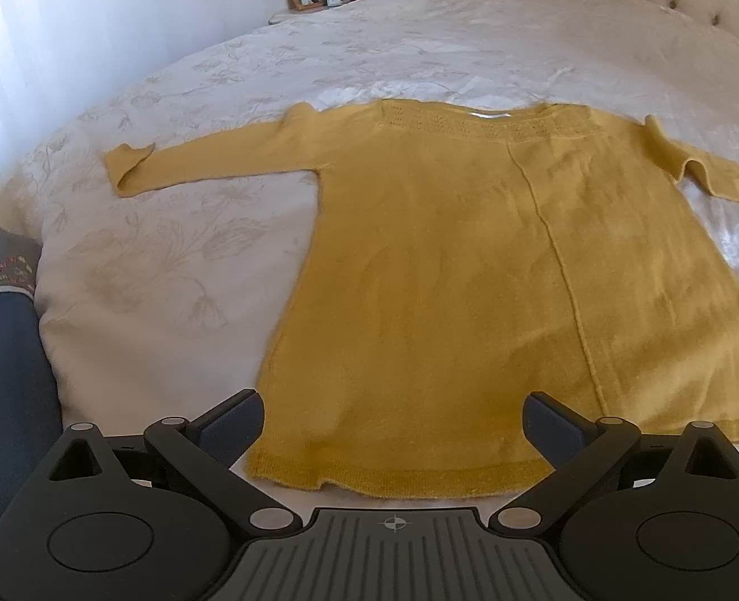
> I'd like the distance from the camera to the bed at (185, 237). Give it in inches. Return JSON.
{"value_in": 13.1}
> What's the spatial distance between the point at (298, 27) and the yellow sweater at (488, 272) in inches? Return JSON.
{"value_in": 30.8}
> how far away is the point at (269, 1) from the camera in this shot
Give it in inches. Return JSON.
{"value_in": 50.8}
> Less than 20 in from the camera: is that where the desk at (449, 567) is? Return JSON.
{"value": null}
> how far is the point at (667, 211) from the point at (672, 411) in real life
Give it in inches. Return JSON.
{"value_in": 8.5}
